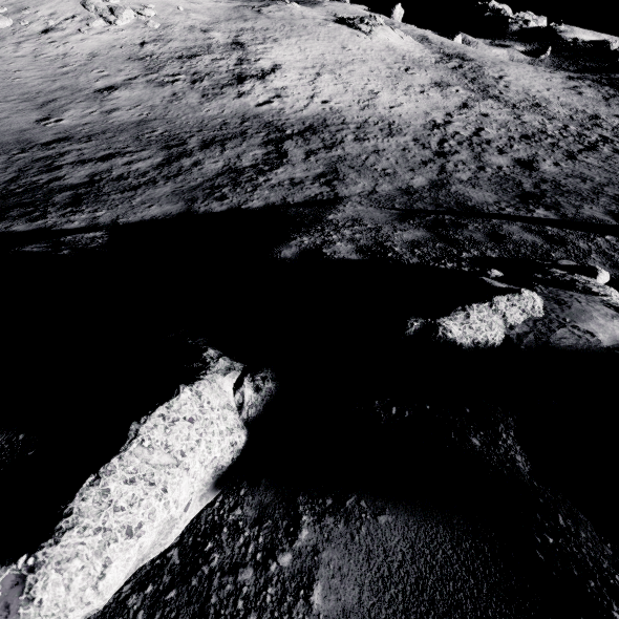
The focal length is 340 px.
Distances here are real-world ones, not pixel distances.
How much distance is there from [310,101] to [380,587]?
21.3 metres

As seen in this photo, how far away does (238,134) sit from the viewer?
13738mm

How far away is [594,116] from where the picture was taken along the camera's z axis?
2368cm

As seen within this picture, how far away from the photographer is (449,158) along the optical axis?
13.1 metres

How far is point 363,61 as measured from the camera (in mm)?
27773

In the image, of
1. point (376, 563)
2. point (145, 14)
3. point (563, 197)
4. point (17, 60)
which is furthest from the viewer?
point (145, 14)

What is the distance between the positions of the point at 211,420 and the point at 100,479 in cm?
39

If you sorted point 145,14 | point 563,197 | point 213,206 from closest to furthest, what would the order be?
point 213,206 → point 563,197 → point 145,14

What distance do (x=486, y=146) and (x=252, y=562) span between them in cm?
1768

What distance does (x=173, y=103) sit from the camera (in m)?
16.2

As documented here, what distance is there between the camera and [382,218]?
7416 millimetres

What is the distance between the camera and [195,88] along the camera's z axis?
58.6 feet

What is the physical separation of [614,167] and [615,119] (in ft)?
51.6

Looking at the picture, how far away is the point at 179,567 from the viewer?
1.26m

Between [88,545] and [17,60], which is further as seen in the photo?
[17,60]

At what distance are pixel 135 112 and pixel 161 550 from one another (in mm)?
18361

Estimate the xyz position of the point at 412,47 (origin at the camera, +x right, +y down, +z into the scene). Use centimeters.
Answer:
(1119, -2855, 3763)

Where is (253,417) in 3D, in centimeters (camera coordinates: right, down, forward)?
(-25, 47, 146)

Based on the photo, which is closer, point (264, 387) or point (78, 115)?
point (264, 387)

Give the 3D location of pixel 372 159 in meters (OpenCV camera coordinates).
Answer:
(2.29, -5.45, 12.45)

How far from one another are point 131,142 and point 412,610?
15.0 metres

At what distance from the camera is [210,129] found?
13970 millimetres

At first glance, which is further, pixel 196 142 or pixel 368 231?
pixel 196 142
